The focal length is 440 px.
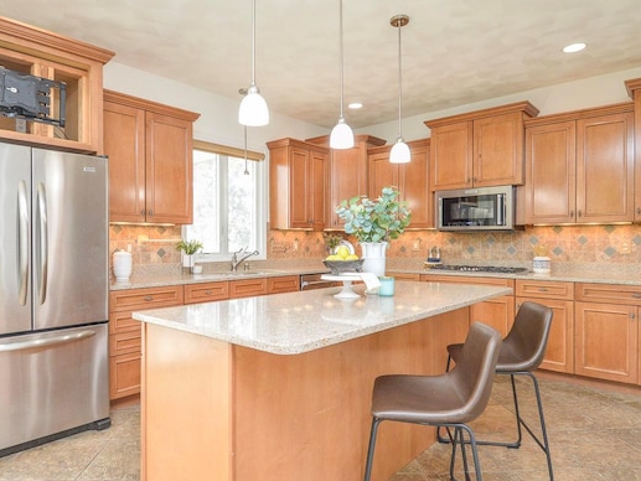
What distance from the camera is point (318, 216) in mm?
5397

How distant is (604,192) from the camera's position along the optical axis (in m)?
4.00

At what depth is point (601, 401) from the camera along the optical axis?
11.4ft

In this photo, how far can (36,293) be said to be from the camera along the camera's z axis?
2.46m

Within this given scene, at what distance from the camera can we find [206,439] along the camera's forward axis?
160 cm

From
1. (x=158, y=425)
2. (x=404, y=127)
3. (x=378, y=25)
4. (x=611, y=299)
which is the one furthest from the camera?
(x=404, y=127)

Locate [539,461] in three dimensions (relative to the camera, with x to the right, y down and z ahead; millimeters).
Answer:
(1211, 1226, 2494)

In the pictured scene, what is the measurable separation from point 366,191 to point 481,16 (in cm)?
265

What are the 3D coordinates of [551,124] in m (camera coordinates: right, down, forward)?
(2.17, -1.09, 4.25)

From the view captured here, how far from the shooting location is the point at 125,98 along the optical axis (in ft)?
11.2

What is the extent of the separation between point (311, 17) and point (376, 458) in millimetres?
2745

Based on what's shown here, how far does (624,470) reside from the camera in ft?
7.97

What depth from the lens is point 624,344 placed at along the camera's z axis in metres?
3.65

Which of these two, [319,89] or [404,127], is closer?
[319,89]

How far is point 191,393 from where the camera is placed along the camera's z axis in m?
1.66

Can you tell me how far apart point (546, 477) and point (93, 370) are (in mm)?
2689

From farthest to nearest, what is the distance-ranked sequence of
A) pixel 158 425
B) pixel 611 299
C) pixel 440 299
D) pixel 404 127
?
1. pixel 404 127
2. pixel 611 299
3. pixel 440 299
4. pixel 158 425

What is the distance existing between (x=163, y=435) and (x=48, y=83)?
2.25m

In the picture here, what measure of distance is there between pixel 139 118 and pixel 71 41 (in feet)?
2.88

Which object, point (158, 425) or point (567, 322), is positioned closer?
point (158, 425)

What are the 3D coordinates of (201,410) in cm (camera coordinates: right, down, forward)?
(-45, 64, 161)

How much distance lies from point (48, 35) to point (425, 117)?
405cm

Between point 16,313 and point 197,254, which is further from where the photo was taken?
point 197,254
